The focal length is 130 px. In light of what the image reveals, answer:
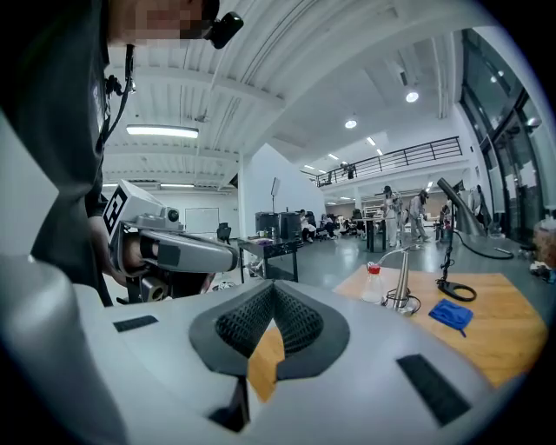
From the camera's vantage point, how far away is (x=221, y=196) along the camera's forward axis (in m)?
4.89

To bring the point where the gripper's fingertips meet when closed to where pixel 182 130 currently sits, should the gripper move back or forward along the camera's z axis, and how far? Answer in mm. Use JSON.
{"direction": "forward", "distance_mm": 1370}

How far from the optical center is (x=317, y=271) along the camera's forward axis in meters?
2.11

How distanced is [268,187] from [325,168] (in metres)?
3.36

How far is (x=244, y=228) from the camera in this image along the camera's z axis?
2.93 m

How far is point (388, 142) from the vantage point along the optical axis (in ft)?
13.56

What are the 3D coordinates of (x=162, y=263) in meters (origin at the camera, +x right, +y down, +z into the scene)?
(-0.110, 0.043, 0.100)

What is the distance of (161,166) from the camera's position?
3047mm

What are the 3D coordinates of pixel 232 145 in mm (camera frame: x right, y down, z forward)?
(-1019, -1695, 2699)

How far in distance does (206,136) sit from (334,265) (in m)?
3.54

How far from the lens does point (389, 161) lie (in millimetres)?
4188

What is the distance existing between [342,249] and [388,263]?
141.7 centimetres

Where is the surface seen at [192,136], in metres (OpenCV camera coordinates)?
(-1.350, -1.322, 1.686)

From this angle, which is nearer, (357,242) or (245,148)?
(245,148)

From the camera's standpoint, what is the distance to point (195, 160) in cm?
295.4

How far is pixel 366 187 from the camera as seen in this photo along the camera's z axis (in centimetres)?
484.8

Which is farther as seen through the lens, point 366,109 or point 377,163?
point 377,163

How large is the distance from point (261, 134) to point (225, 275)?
9.549 ft

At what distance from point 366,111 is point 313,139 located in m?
2.23

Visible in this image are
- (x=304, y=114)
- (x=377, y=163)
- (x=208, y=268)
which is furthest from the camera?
(x=377, y=163)

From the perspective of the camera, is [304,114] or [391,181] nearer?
[304,114]

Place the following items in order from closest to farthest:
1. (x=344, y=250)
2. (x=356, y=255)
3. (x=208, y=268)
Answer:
(x=208, y=268) → (x=356, y=255) → (x=344, y=250)

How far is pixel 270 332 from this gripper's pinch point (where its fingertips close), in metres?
0.42

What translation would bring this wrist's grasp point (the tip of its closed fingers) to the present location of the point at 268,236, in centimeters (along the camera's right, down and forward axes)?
(-14.4, 24.2, 210.4)

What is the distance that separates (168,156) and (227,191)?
2533mm

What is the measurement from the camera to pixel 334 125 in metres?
4.00

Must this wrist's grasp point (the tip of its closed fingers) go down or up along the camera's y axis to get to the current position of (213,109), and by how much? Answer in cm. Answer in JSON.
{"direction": "up", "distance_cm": 174.6}
